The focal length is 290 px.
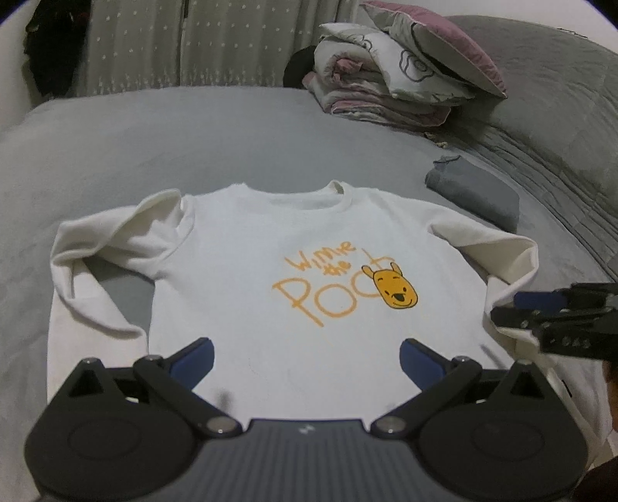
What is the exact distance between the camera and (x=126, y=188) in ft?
1.105

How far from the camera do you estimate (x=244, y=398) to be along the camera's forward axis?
0.555 ft

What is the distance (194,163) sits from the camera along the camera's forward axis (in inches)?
16.47

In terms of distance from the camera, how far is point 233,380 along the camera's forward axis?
177 millimetres

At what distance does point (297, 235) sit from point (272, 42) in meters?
2.286

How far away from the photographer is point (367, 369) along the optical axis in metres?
0.201

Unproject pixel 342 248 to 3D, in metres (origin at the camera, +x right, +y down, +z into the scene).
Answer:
(0.037, -0.025, 0.300)

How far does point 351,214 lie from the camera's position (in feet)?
1.174

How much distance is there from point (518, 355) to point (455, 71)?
2.984ft

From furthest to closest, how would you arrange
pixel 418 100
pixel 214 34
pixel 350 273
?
pixel 214 34 → pixel 418 100 → pixel 350 273

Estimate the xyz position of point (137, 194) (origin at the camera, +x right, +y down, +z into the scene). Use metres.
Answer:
(-0.225, -0.102, 0.327)

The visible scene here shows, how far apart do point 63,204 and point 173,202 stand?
196 mm

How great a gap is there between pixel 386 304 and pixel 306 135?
0.502m

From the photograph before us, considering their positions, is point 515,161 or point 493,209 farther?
point 515,161

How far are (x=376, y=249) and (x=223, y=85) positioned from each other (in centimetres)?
226.7

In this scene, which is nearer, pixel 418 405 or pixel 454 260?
pixel 418 405

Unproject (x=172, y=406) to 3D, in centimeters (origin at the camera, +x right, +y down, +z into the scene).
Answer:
(-3.5, 3.5, 6.4)

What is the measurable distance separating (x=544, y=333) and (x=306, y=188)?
0.346m

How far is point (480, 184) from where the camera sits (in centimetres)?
47.9

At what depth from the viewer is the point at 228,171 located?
0.409 metres

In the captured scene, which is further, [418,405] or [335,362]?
[335,362]

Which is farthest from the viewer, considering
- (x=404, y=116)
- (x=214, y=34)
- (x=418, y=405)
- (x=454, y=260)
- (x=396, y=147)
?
(x=214, y=34)

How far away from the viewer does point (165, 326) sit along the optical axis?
19.4 centimetres
